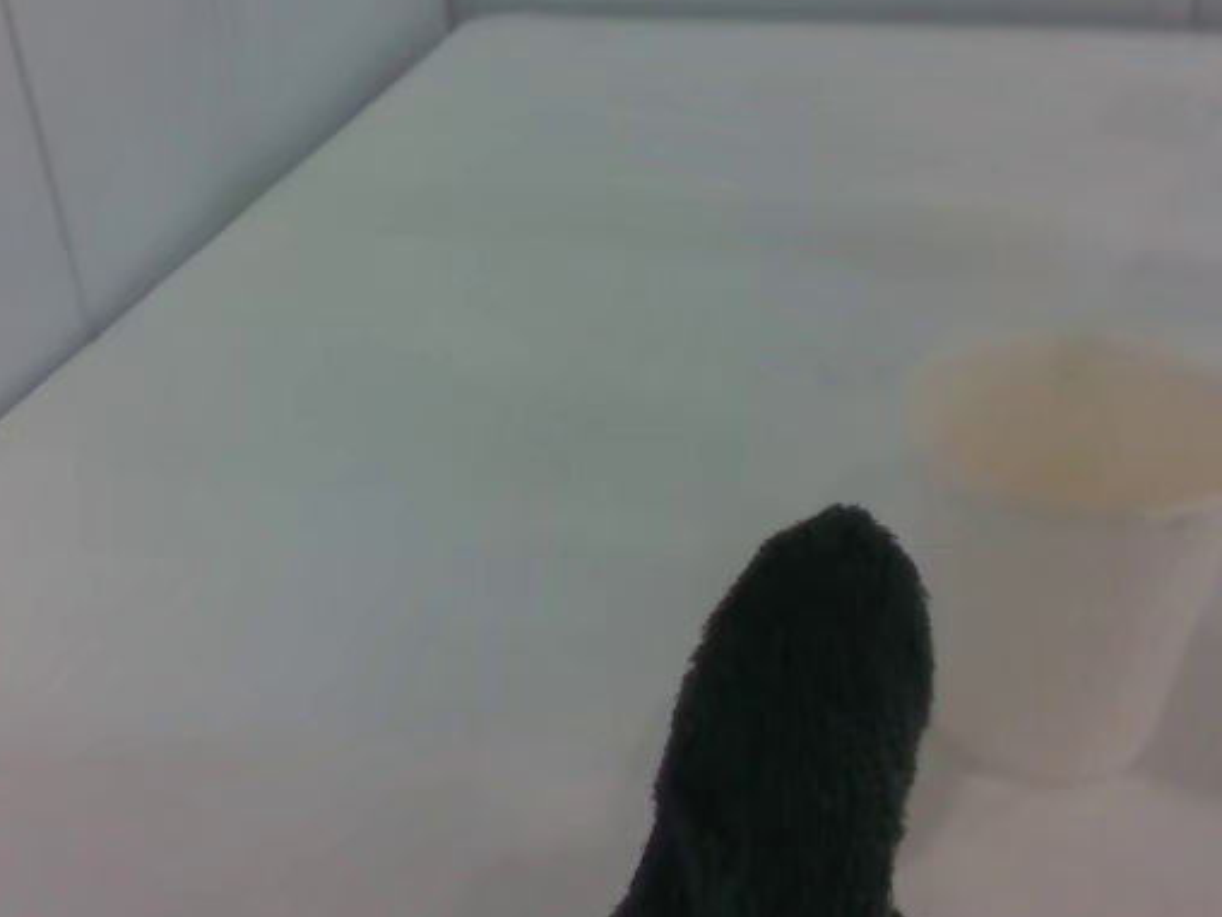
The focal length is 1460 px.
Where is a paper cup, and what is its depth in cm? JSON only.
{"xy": [1064, 516], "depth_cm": 28.6}
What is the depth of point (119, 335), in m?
0.54
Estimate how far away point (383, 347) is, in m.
0.52
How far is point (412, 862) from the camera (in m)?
0.32
